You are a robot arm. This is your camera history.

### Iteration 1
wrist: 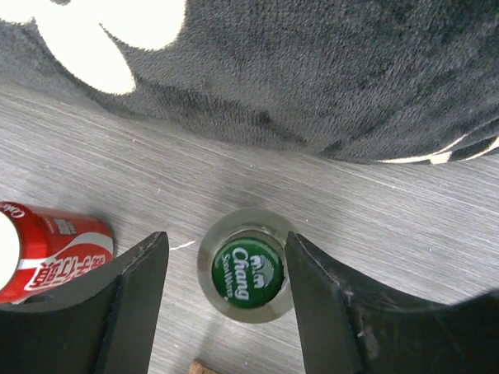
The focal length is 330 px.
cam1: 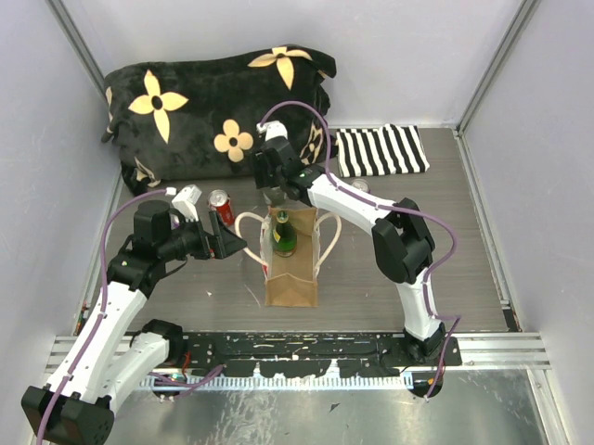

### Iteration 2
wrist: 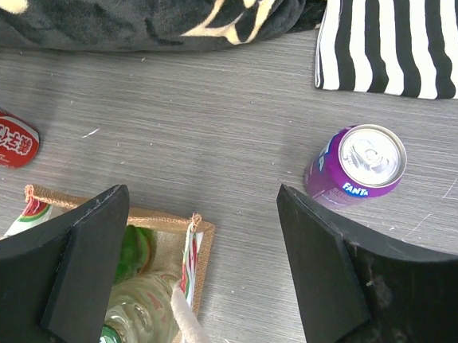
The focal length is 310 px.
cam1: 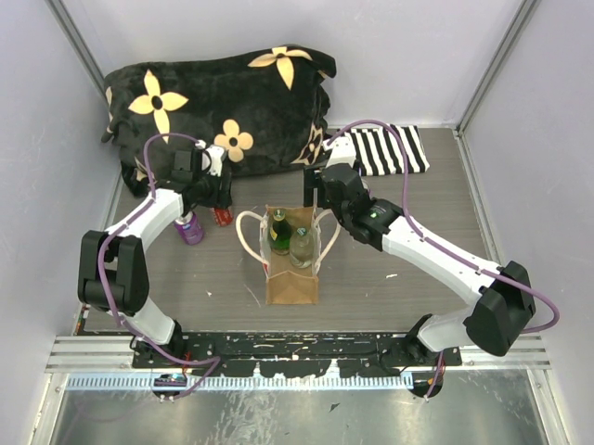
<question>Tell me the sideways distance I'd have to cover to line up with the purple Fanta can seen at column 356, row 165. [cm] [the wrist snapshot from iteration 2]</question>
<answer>right: 12.4 cm</answer>
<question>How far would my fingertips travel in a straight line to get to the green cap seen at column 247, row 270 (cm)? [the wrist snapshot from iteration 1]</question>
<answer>3.3 cm</answer>
